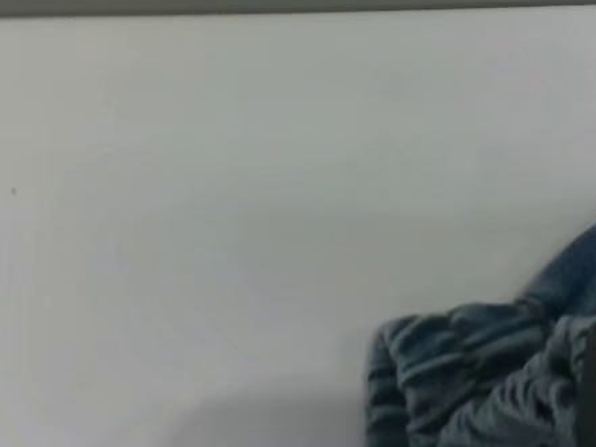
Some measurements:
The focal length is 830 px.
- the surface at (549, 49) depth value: 270 millimeters
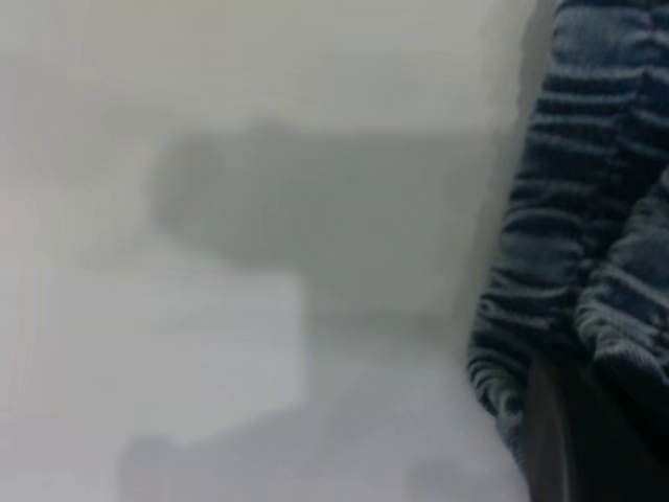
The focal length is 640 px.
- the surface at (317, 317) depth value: 166 millimeters
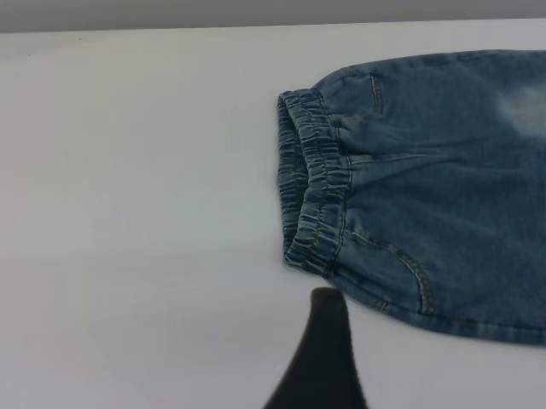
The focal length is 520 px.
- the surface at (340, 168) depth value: 513 millimeters
